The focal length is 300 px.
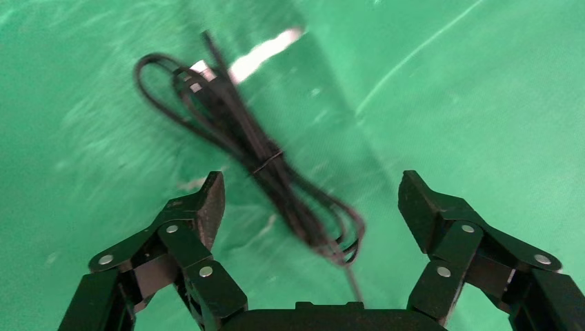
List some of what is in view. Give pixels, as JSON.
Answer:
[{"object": "cord", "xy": [255, 148]}]

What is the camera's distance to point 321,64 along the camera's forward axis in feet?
0.450

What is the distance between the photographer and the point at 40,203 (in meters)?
0.128

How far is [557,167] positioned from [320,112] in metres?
0.130

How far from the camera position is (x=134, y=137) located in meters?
0.131

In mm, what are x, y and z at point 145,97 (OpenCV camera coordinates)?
(-64, -31, 130)

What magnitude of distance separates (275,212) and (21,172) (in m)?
0.109

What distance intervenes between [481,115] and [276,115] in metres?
0.101

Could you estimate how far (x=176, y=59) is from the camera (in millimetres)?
130

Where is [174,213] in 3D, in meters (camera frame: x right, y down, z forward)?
(-0.044, 0.016, 0.111)

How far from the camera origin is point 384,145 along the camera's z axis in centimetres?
14.4

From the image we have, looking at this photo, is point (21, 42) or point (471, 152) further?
point (471, 152)

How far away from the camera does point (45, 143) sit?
12.6 cm

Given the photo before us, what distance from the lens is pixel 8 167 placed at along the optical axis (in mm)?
125

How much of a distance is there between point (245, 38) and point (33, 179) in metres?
0.109

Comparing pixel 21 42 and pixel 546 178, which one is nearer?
pixel 21 42

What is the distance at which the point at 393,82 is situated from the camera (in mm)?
142
